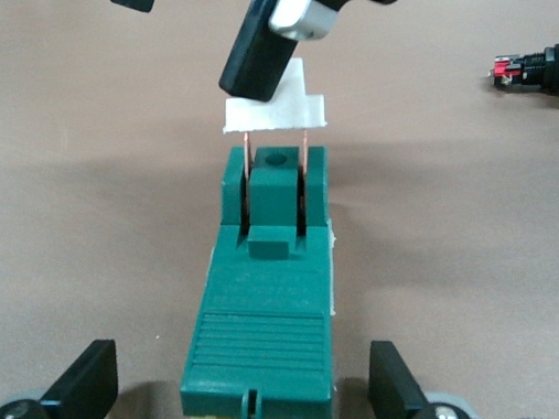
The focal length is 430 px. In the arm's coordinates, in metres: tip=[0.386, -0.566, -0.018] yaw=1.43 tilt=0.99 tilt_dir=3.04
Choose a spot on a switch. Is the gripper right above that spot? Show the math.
Switch: pixel (264, 315)
Where the gripper would land: (242, 365)
Gap right in the image: about 0.011 m
Gap up in the image: about -0.006 m, ignoring height (the point only appears above the landing spot because of the viewpoint)
Image right, in the arm's axes = (cos(yaw), sin(yaw)) = (cos(1.43), sin(1.43)) = (0.140, 0.990)
Image up, in the arm's axes = (-sin(yaw), cos(yaw)) = (-0.990, 0.140)
Move = gap right * image right + gap up * image up = 0.011 * (0.140, 0.990) + (-0.006) * (-0.990, 0.140) = (0.007, 0.010) m
New position = tip + move = (0.386, -0.566) + (0.007, 0.010) = (0.393, -0.556) m
Distance to move = sqrt(0.007^2 + 0.010^2) = 0.012 m
Lined up (within 0.02 m)? 0.012 < 0.02, so yes
